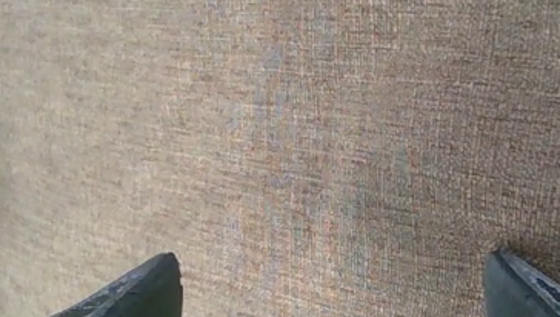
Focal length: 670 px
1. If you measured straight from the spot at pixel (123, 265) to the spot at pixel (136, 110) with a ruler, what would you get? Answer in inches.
2.2
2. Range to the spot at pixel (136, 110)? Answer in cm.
21.9
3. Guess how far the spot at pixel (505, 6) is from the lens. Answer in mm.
137
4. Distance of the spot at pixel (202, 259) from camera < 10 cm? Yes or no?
no
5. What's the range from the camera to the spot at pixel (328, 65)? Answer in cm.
16.9
